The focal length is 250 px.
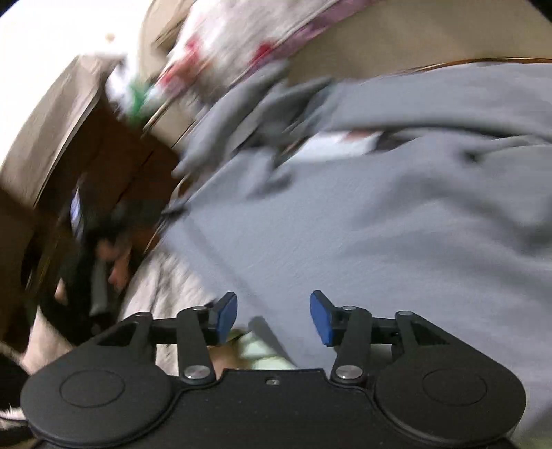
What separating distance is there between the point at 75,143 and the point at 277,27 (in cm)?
75.4

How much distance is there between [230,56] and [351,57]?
0.488 meters

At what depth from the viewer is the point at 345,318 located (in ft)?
0.311

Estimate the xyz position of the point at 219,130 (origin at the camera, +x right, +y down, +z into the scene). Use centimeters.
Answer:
(-12.0, -24.7, 56.0)

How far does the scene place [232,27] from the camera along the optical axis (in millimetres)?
620

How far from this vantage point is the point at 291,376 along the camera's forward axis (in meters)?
0.056

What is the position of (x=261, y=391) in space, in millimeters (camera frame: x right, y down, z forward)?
(-2, 36, 51)

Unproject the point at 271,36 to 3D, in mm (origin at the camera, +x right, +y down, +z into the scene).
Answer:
(0, -565, 571)

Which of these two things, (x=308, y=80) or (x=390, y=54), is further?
(x=308, y=80)

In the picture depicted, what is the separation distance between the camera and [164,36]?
39.50 inches

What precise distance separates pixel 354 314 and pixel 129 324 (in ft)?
0.273

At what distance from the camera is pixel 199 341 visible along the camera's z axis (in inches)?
2.78

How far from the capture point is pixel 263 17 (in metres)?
0.517

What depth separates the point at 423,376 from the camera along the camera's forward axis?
49 millimetres

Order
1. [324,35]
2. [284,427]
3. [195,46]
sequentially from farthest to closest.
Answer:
1. [195,46]
2. [324,35]
3. [284,427]

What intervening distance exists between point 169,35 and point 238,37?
69.8 cm

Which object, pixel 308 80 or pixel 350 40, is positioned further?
pixel 308 80

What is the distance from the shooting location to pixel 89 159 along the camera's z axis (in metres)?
0.715

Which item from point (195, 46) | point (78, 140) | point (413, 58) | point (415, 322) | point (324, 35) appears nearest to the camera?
point (415, 322)

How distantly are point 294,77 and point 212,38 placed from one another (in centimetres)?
38.2

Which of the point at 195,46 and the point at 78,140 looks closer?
the point at 78,140

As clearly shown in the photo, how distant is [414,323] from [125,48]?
6.161 feet

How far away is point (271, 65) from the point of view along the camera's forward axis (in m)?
0.651
